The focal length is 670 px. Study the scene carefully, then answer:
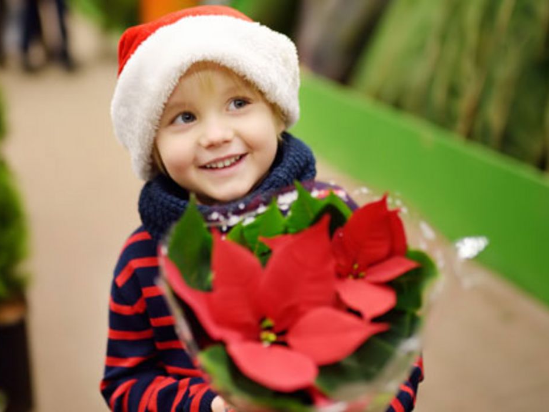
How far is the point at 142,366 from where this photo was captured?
32.7 inches

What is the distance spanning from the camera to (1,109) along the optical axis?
274 centimetres

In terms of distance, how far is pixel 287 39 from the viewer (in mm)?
815

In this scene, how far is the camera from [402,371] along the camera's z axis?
0.51 m

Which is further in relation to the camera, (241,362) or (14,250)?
(14,250)

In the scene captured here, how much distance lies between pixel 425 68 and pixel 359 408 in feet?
8.46

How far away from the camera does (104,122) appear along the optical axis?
4352 mm

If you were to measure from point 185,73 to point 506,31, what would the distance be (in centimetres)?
195

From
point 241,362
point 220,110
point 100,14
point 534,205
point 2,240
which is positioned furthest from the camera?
point 100,14

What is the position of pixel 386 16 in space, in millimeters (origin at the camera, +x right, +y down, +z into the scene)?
(562, -954, 3415)

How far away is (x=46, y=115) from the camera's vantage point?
4.65 meters

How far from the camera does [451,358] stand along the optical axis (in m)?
2.05

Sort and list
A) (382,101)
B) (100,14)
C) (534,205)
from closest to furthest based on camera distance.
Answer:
(534,205) < (382,101) < (100,14)

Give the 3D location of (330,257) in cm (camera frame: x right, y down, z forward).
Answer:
(5, 4, 55)

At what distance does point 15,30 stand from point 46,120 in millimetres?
3258

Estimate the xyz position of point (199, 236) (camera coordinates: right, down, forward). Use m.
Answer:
(-0.06, 0.03, 0.57)

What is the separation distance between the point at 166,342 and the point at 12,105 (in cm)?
457

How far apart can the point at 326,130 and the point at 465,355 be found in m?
1.69

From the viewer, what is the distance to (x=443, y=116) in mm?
2811

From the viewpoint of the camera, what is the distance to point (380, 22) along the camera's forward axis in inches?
136

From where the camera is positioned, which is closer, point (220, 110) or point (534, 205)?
point (220, 110)

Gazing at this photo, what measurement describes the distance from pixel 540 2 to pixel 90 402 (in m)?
1.90
